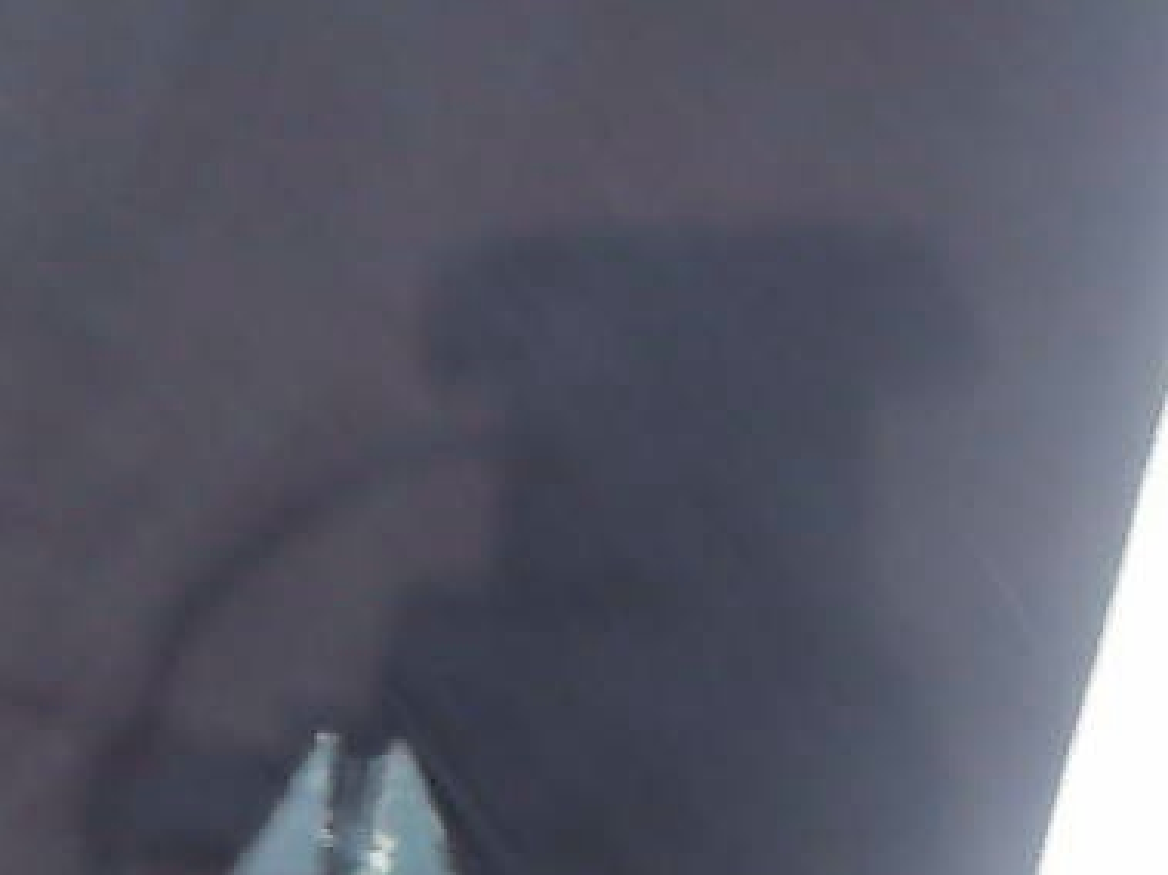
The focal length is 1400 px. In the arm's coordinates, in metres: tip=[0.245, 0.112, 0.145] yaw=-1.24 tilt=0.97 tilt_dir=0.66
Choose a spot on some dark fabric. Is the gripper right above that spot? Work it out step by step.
Dark fabric: at (368, 130)
Going straight down, the gripper lands at: (808, 791)
Gap right in the picture: about -0.078 m
Gap up in the picture: about 0.115 m
Picture right, in the arm's axes = (cos(yaw), sin(yaw)) = (cos(-1.24), sin(-1.24)) = (0.325, -0.946)
Picture up, in the arm's axes = (-sin(yaw), cos(yaw)) = (0.946, 0.325)
Move = gap right * picture right + gap up * picture up = -0.078 * (0.325, -0.946) + 0.115 * (0.946, 0.325) = (0.083, 0.111) m
Target = tip + move = (0.245, 0.112) + (0.083, 0.111) = (0.328, 0.223) m
Length of the move = sqrt(0.083^2 + 0.111^2) = 0.139 m
Lined up (within 0.02 m)? 0.139 >= 0.02, so no
